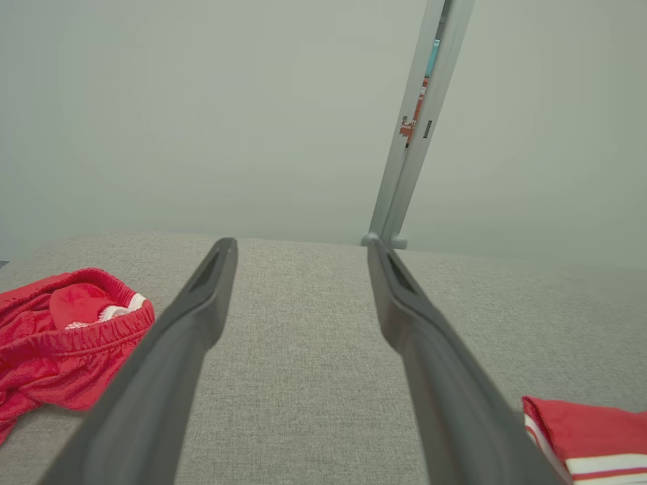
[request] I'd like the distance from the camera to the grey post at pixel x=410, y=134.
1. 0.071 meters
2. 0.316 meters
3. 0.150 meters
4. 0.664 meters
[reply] 4.
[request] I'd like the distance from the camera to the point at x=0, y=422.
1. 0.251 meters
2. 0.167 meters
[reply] 2.
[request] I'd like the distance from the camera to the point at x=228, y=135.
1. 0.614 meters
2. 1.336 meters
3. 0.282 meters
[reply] 1.
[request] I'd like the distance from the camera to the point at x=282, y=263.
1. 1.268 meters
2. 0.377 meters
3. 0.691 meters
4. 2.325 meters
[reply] 2.
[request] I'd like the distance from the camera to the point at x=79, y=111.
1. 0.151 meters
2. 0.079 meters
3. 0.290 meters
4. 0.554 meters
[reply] 4.
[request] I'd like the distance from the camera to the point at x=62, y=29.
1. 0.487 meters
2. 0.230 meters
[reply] 1.
